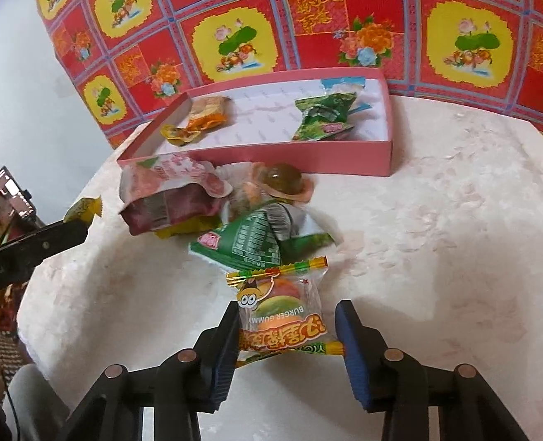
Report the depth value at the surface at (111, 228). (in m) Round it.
Around 0.23 metres.
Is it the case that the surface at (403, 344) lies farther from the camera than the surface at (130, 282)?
nope
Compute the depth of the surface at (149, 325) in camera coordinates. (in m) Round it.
0.15 metres or so.
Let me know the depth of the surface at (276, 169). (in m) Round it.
It's about 0.18 metres away.
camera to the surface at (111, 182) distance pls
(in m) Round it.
It's 0.29 metres away.
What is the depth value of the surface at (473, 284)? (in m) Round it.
0.11 metres.
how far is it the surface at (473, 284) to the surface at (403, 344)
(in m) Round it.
approx 0.06 metres
